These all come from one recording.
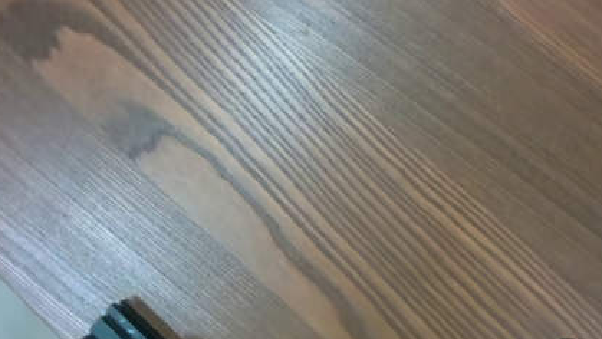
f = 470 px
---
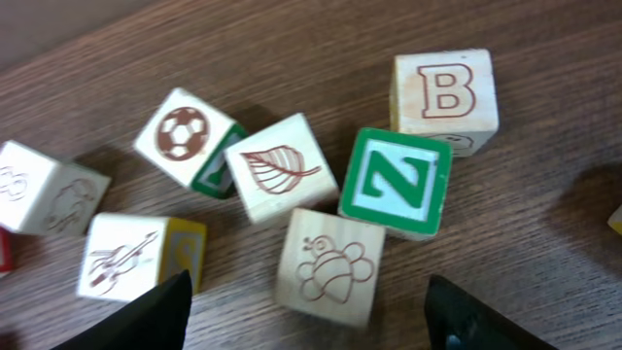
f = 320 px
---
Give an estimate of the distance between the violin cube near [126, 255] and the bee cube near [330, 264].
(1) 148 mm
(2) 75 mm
(2) 75 mm
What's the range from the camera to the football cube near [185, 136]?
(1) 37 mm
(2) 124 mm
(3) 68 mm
(2) 124 mm
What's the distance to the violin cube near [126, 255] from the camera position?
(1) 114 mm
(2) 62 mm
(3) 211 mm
(1) 114 mm
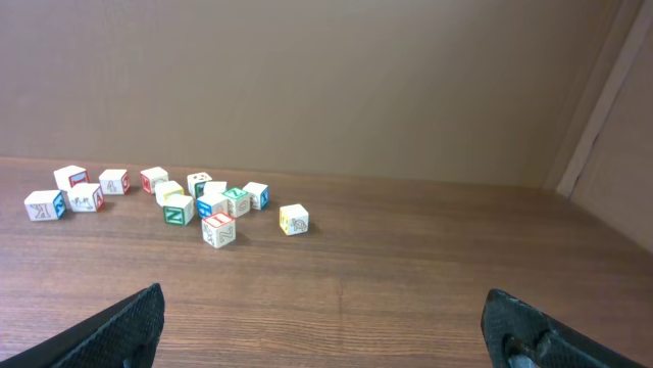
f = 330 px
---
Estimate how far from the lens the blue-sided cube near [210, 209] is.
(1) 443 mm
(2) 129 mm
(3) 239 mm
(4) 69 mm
(1) 443 mm
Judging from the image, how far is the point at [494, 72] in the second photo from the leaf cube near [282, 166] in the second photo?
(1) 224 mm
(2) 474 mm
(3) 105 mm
(3) 105 mm
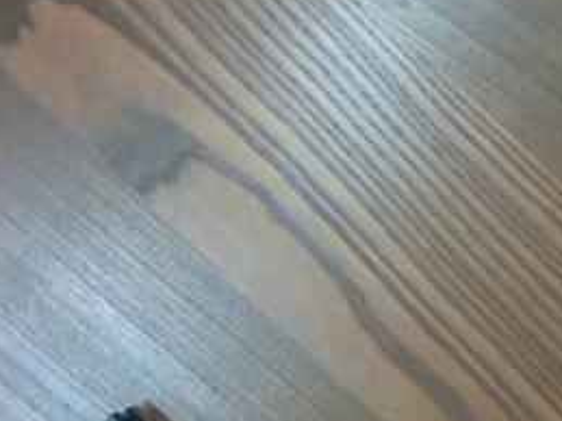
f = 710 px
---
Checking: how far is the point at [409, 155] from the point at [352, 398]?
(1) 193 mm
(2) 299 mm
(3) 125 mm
(3) 125 mm
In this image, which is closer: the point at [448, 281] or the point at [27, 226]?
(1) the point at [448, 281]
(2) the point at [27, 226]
(1) the point at [448, 281]
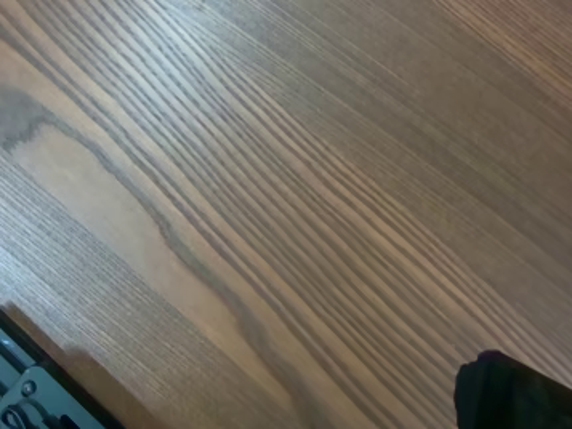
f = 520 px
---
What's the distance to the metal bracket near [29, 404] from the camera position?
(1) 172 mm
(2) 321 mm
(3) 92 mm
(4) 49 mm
(2) 321 mm
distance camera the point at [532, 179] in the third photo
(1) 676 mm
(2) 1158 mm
(1) 676 mm
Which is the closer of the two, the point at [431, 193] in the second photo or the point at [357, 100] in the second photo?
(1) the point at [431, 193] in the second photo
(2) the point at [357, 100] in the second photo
(1) the point at [431, 193] in the second photo
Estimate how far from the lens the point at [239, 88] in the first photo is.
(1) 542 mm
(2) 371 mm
(2) 371 mm
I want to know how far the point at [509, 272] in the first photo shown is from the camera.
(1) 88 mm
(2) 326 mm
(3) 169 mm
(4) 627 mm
(2) 326 mm
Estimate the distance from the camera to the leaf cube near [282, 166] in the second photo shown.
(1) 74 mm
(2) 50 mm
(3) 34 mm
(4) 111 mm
(4) 111 mm
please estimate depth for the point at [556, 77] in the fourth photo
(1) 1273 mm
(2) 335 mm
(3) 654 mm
(2) 335 mm
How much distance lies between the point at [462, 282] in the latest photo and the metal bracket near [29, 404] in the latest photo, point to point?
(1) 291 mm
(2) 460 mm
(1) 291 mm
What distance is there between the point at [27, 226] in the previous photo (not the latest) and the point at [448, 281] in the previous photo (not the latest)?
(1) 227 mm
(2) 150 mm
(1) 227 mm
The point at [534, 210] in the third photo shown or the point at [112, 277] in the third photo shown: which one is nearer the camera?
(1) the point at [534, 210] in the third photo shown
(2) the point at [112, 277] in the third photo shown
(2) the point at [112, 277] in the third photo shown
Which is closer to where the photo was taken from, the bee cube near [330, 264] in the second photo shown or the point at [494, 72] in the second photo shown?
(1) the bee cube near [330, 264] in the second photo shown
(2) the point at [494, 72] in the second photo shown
(1) the bee cube near [330, 264] in the second photo shown
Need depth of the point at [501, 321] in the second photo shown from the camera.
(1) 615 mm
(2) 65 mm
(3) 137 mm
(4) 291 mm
(2) 65 mm
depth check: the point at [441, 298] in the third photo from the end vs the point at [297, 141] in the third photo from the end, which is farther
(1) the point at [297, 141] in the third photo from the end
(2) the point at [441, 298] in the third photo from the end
(1) the point at [297, 141] in the third photo from the end
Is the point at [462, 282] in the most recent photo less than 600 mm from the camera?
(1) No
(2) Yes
(2) Yes
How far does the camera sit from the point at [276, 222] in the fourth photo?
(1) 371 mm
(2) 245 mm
(1) 371 mm
